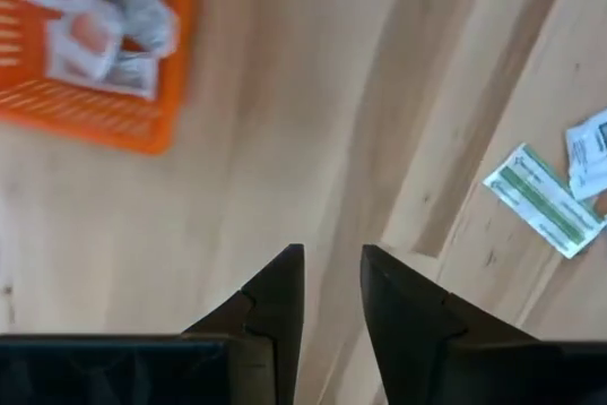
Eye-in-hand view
<question>Which horizontal direction must the green-and-white adhesive bandage packet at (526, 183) itself travel to be centred in the picture?</question>
<answer>left</answer>
<question>Suppose the fingers open to 6 cm. Is the green-and-white adhesive bandage packet too wide to slip between them? Yes or no?</question>
<answer>no</answer>
